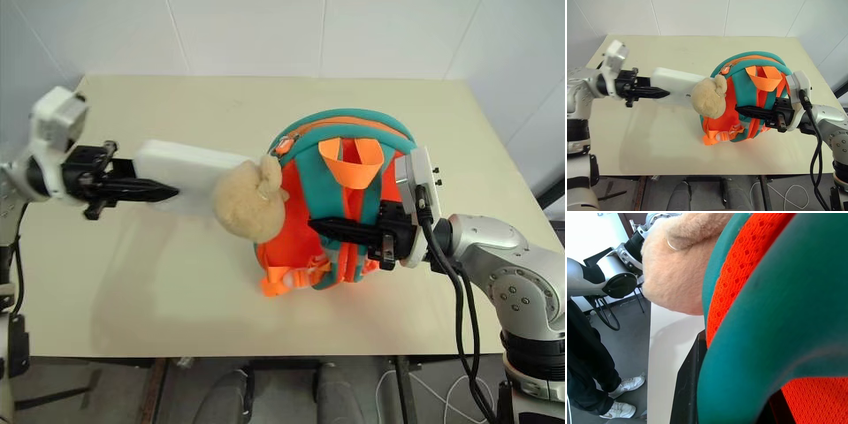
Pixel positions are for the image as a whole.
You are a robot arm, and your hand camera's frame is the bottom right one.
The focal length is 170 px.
viewer distance to the teal strap at (773, 323) (mm):
51
camera-to-point at (739, 337) distance (mm):
53
range the teal strap at (773, 323) to the point at (739, 337) (mm):
11
